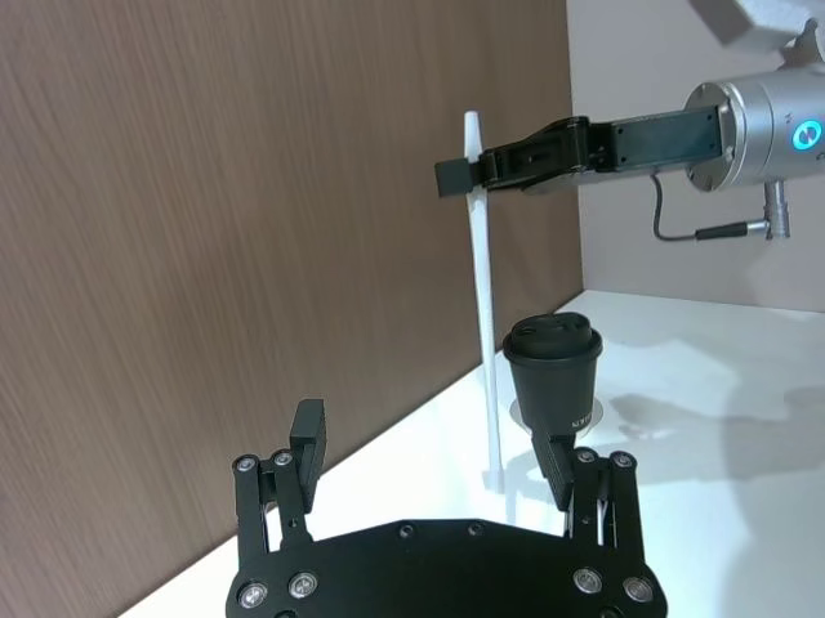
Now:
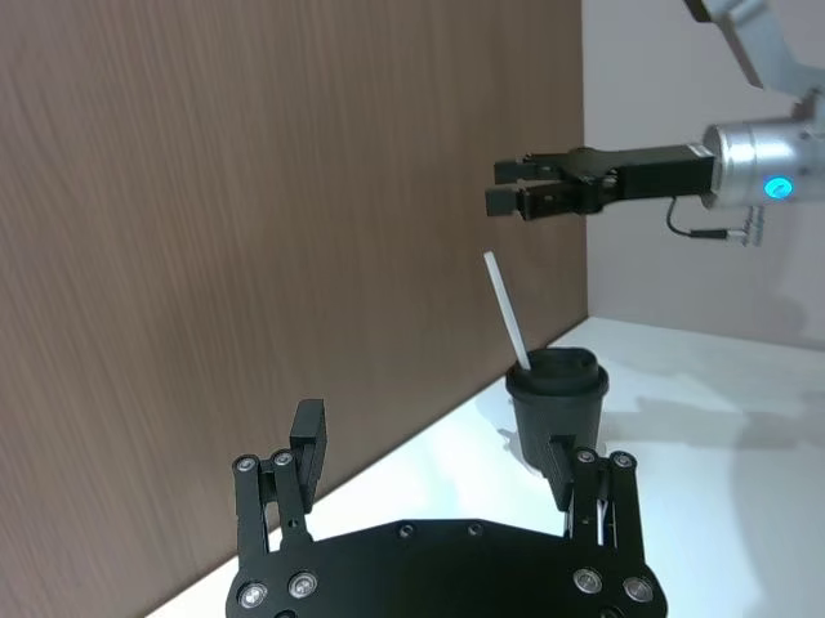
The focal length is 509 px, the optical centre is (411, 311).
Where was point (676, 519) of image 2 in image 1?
[671, 472]
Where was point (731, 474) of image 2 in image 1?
[725, 429]
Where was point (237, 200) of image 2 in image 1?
[233, 180]
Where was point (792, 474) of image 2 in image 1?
[783, 426]
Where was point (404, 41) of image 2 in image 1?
[389, 21]
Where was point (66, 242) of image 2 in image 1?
[71, 224]
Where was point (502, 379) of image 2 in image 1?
[500, 348]
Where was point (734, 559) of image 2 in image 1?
[726, 505]
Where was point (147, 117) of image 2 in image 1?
[143, 102]
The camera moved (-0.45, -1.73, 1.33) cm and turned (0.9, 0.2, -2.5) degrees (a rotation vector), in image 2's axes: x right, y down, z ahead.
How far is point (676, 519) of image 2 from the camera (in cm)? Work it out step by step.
Match in image 1: (671, 472)
Lens distortion: small
Without the rotation = (671, 472) rotated by (-0.9, -0.2, 2.5) degrees = (663, 492)
Parallax in y = 492 - 519 = -27 px
Pixels from centre = 492 - 311 = 181 px
Depth = (focal length * move down - pixels from centre * move ahead) / parallax = (509 * (-1.73) - 181 * 1.33) / (-27) = (-880.57 - 240.73) / (-27) = -1121.3 / (-27) = 41.5 cm
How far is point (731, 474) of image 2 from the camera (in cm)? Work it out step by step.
Match in image 1: (725, 429)
Lens distortion: small
Without the rotation = (725, 429) rotated by (-0.9, -0.2, 2.5) degrees = (718, 451)
Parallax in y = 451 - 474 = -23 px
Pixels from centre = 451 - 311 = 140 px
Depth = (focal length * move down - pixels from centre * move ahead) / parallax = (509 * (-1.73) - 140 * 1.33) / (-23) = (-880.57 - 186.2) / (-23) = -1066.77 / (-23) = 46.4 cm
